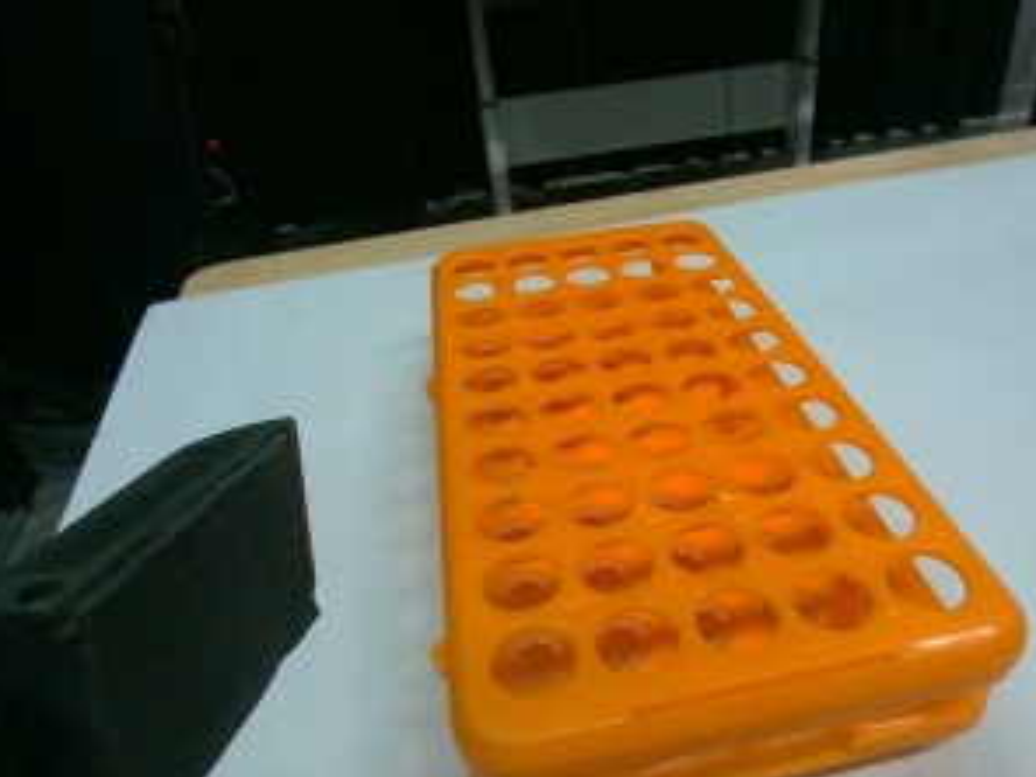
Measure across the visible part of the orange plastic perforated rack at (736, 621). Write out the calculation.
Physical size ≈ 12.3 cm
Opposite edges: (445, 555), (896, 458)
Size in pixels = √((896 − 445)² + (555 − 458)²) = 461 px
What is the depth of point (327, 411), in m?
0.33
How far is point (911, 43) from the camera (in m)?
2.29
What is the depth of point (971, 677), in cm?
16.1
